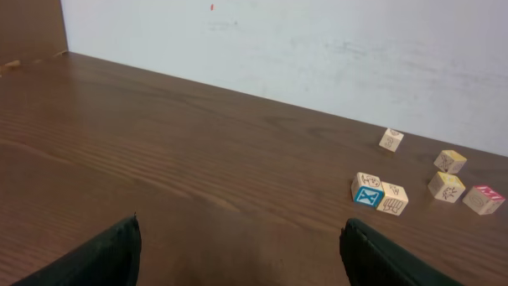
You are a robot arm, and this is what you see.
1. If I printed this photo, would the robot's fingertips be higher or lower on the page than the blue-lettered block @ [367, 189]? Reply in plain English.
In the photo, the robot's fingertips appear lower than the blue-lettered block @ [367, 189].
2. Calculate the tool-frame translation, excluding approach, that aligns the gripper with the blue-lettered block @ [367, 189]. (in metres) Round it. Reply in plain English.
The in-plane displacement from the gripper axis to the blue-lettered block @ [367, 189] amounts to 0.17 m to the right and 0.15 m down.
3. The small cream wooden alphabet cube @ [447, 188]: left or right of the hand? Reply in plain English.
Aligning the TCP with the small cream wooden alphabet cube @ [447, 188] requires a shift to the right.
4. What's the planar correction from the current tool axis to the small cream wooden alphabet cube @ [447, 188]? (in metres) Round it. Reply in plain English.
The sideways and vertical offset from the gripper's axis to the small cream wooden alphabet cube @ [447, 188] is 0.30 m to the right and 0.17 m down.
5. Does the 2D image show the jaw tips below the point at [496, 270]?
No.
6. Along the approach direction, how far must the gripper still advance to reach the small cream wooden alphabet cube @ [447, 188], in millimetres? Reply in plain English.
Ignoring sideways offset, the small cream wooden alphabet cube @ [447, 188] is ahead of the fingertips along the gripper's axis by 252 mm.
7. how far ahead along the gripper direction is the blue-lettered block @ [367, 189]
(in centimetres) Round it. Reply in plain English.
Along the tool axis, the blue-lettered block @ [367, 189] sits beyond the tool tip by 22 cm.
